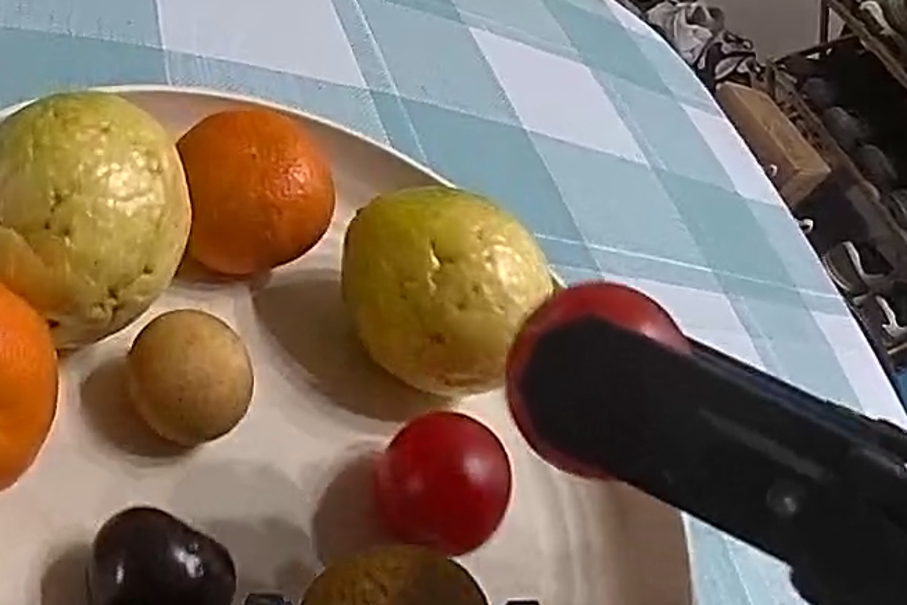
Input: Does the small tan fruit @ (190, 376) have to move left or right to be centred horizontally in the picture?
Output: right
Input: On the image's horizontal axis, does the small red tomato @ (441, 480) fall left or right of the small tan fruit @ (190, 376)?
Output: right
Input: Which vertical direction in the frame gets the small tan fruit @ (190, 376) over to the small red tomato @ (441, 480)?
Output: down
Input: Is the small tan fruit @ (190, 376) wider than a width of 16 millimetres? Answer yes or no.
Output: yes
